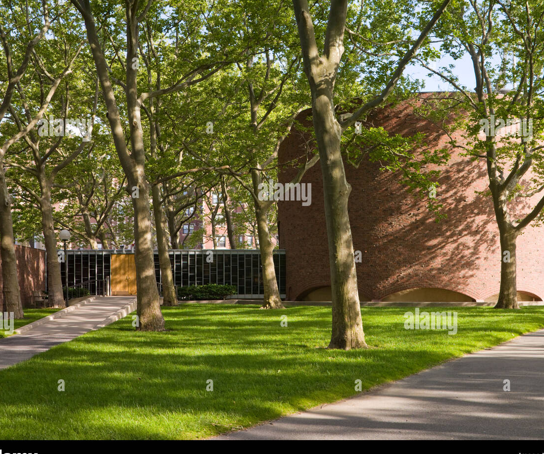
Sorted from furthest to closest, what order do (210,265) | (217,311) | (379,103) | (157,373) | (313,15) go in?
1. (210,265)
2. (217,311)
3. (313,15)
4. (379,103)
5. (157,373)

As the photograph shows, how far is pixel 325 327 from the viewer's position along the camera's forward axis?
17.7 meters

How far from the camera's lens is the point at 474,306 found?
1128 inches

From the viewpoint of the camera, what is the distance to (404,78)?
24.3 metres

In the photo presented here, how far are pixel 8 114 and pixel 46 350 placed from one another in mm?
20002

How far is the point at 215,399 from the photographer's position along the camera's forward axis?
8.07 metres

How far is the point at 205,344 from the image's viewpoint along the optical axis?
14.3 m

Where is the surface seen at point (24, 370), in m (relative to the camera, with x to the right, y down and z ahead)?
(-4.29, 2.48, 10.90)

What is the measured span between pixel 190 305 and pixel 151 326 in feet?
44.9

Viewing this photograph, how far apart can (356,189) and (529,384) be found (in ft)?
74.5

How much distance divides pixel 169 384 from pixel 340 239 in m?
5.15

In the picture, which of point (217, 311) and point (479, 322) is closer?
point (479, 322)

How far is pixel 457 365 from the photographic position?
11224 millimetres

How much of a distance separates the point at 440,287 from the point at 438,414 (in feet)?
78.3

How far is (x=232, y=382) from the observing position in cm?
924

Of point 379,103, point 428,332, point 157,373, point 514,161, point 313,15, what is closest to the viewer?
point 157,373

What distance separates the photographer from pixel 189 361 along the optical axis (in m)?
11.5

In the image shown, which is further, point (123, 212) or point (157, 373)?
point (123, 212)

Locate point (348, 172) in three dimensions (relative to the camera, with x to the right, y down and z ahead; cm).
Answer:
(390, -279, 3169)

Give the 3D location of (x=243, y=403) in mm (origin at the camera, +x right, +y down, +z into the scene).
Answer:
(-359, 2210, 7852)

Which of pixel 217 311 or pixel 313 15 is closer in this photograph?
pixel 313 15

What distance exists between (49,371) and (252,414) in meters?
4.88

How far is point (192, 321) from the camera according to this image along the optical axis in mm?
20869
